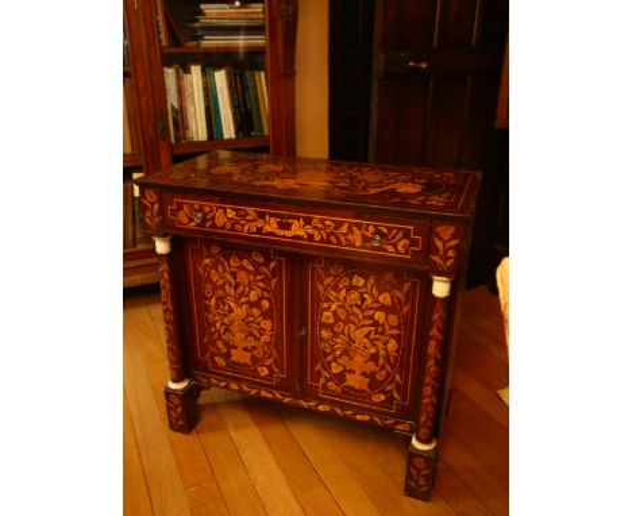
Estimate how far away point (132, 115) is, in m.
1.881
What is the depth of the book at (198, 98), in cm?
195.2
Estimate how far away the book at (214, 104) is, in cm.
198.3
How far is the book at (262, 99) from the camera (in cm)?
201.2
